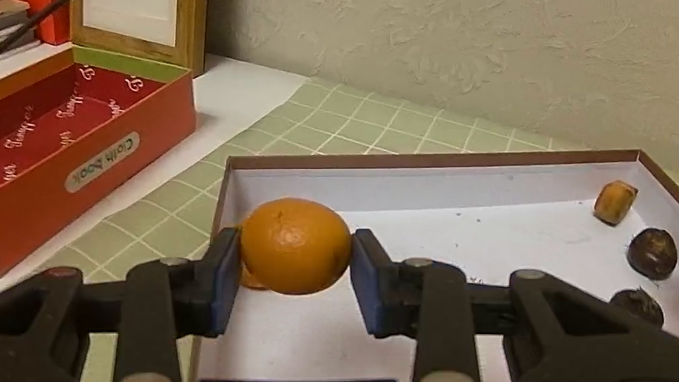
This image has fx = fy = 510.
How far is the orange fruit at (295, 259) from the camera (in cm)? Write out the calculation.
Real size ≈ 2.8 cm
Edges: (295, 198), (295, 294)
Size in the image = 294 − 198 = 96 px
Distance = focal length × real size ÷ size in the image = 510 × 2.8 ÷ 96 = 14.9 cm
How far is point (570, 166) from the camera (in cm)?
35.2
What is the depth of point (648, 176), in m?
0.336
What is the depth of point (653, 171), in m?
0.331
